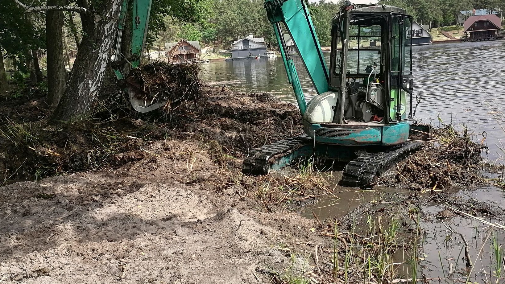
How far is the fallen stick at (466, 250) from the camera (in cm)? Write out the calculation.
Edges: (462, 234), (469, 267)
True span ≈ 30.6 cm
Span in pixels = √((469 - 462)² + (267 - 234)²) = 34 px
Focal length ≈ 400 px
Depth = focal length · true span / span in pixels = 400 · 30.6 / 34 = 360.0 cm
